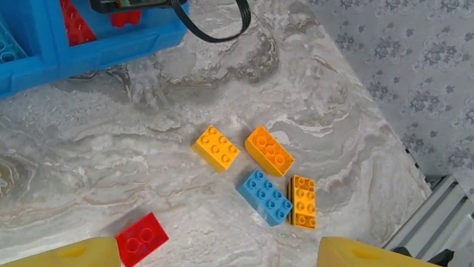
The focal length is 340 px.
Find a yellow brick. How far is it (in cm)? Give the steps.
Location: (217, 147)
Edges: (200, 134), (231, 163)
Size in pixels = sqrt((231 - 200)^2 + (163 - 134)^2) = 42 px
Physical size ≈ 4.9 cm
Depth = focal length * physical size / size in pixels = 340 * 4.9 / 42 = 39.7 cm
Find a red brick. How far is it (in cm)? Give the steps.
Location: (141, 239)
Edges: (130, 226), (149, 254)
Size in pixels = sqrt((149 - 130)^2 + (254 - 226)^2) = 34 px
Physical size ≈ 3.1 cm
Depth = focal length * physical size / size in pixels = 340 * 3.1 / 34 = 31.0 cm
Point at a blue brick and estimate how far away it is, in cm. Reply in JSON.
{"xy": [265, 197], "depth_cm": 39.5}
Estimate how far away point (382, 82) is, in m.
0.643
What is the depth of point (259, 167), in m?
0.432
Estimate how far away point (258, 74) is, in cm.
49.5
